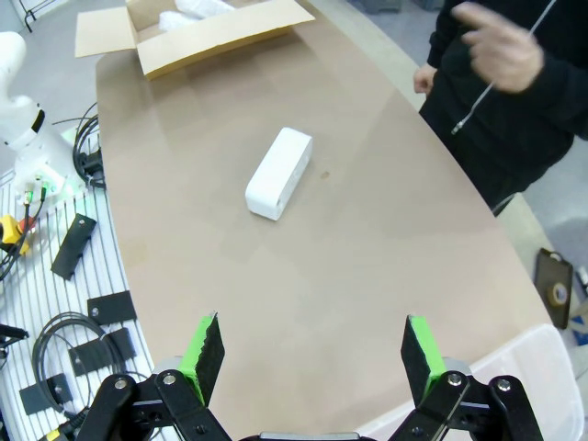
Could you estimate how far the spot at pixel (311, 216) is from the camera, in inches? 20.1 inches
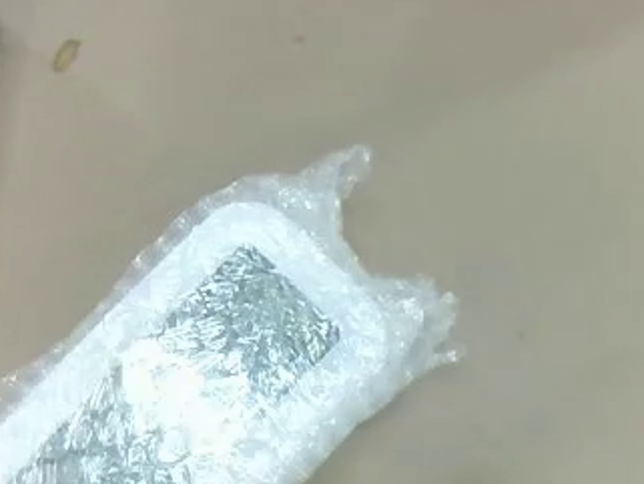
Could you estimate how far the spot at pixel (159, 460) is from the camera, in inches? 7.6 inches
